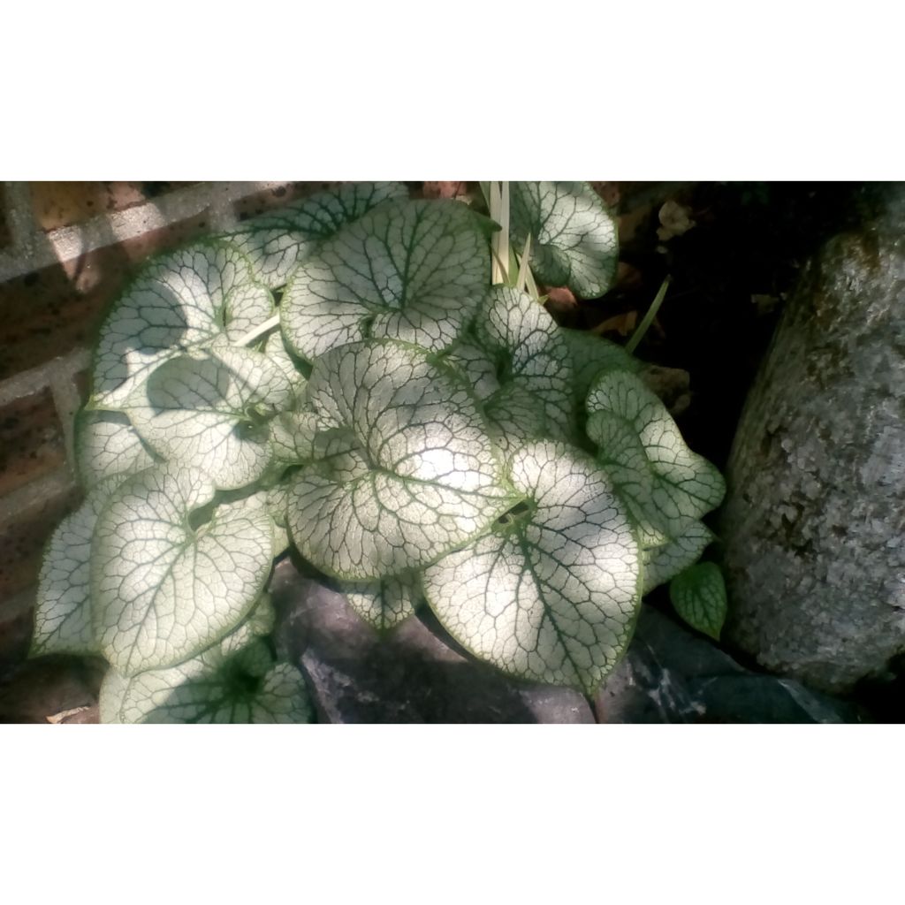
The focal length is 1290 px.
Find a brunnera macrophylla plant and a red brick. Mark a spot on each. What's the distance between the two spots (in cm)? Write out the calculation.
Brunnera macrophylla plant: pixel (369, 454), depth ≈ 88.6 cm
Red brick: pixel (90, 198), depth ≈ 92.7 cm
Gap in the image plane ≈ 27.4 cm
Depth gap = 92.7 − 88.6 = 4.1 cm
Distance = √(gap in the image plane² + depth gap²) = √(27.4² + 4.1²) = 27.7 cm
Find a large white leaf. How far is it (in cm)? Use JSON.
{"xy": [547, 575], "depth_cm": 90.2}
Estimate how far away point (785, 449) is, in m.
0.995
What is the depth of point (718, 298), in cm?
123.4
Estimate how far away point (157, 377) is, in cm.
94.1
